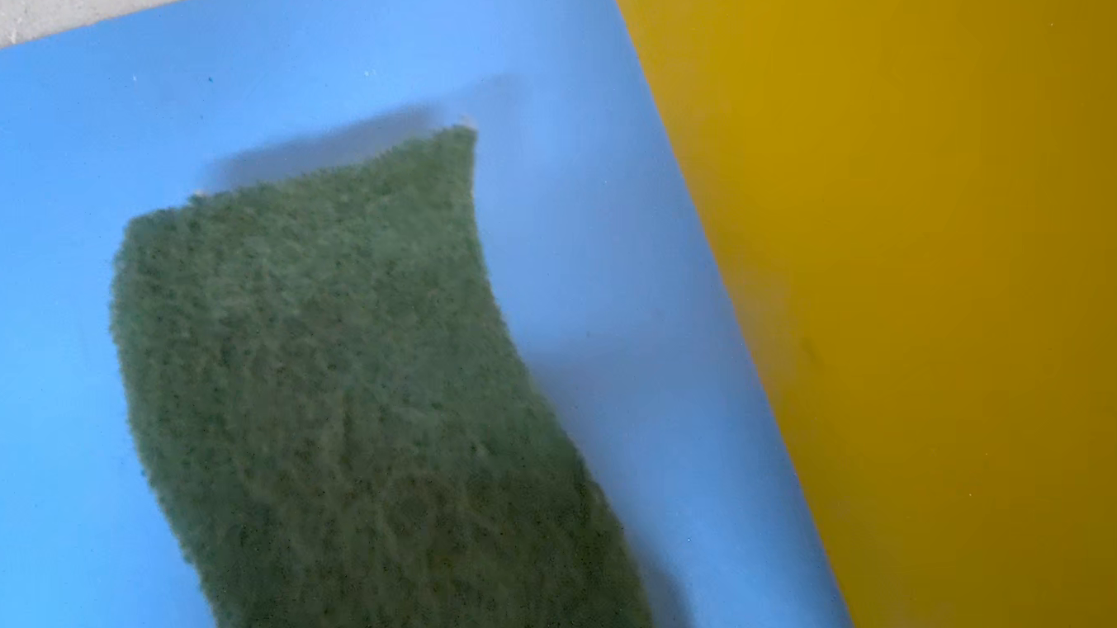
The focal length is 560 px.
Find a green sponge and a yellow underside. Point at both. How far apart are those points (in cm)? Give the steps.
Green sponge: pixel (315, 265), depth ≈ 10.9 cm
Yellow underside: pixel (992, 100), depth ≈ 5.9 cm
Offset across the image ≈ 8.8 cm
Depth offset = 10.9 - 5.9 = 5.0 cm
Straight-line distance = √(offset across the image² + depth offset²) = √(8.8² + 5.0²) = 10.1 cm
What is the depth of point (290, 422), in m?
0.099
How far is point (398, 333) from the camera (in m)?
0.107
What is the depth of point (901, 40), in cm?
6.7
